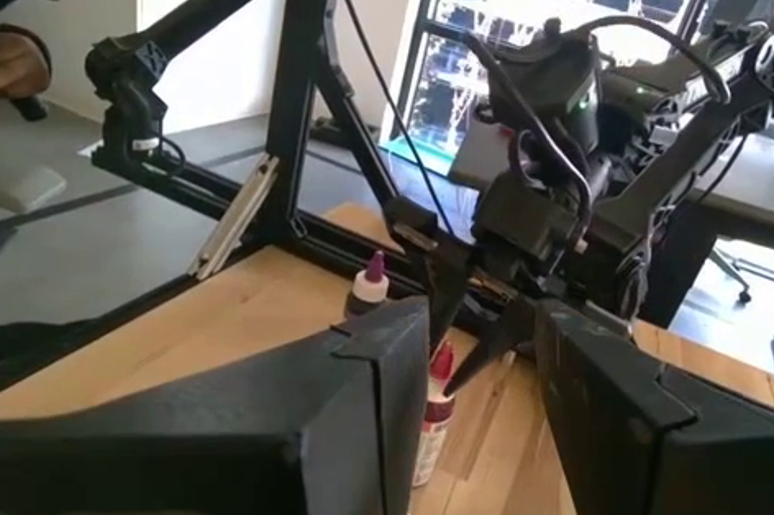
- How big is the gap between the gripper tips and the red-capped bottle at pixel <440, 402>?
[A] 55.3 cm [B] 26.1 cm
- B
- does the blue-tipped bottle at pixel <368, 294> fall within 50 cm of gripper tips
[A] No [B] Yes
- B
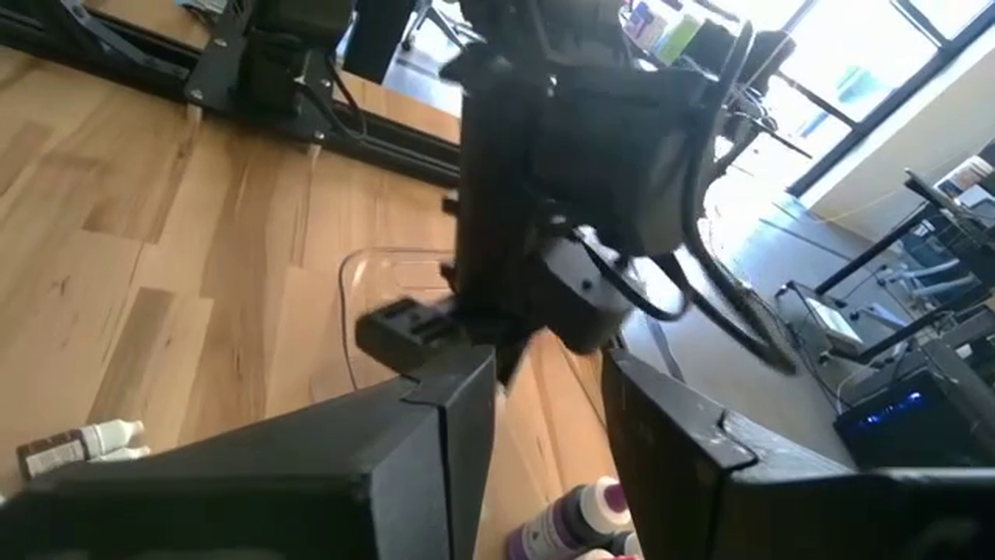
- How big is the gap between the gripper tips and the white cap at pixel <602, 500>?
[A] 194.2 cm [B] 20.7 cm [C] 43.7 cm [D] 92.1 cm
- B
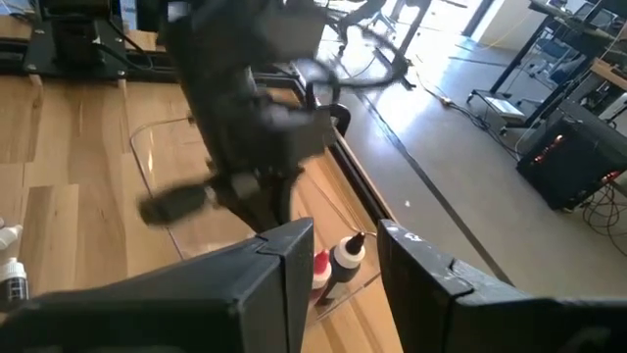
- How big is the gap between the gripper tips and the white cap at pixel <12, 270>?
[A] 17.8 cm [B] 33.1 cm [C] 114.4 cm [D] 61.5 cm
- B
